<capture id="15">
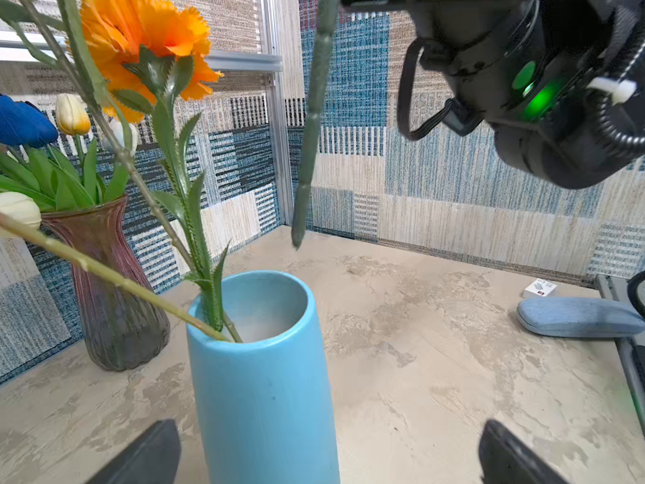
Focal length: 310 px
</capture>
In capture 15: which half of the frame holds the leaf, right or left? left
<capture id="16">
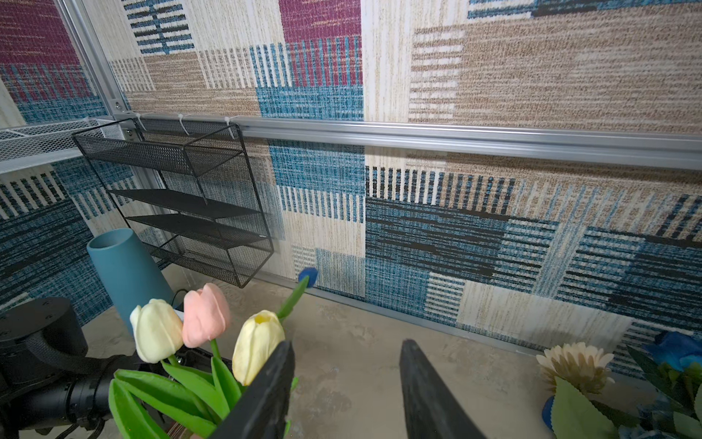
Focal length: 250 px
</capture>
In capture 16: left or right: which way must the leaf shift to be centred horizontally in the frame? left
